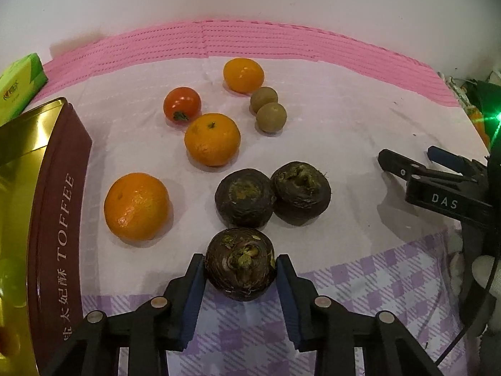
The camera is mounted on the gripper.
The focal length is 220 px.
Scanning upward from the bottom edge of the image, which of the dark mangosteen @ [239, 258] or the green fruit @ [265, 95] do you hit last?

The green fruit.

If someone said the green fruit @ [265, 95] is nearer the camera than the dark mangosteen, would they be wrong or right?

Wrong.

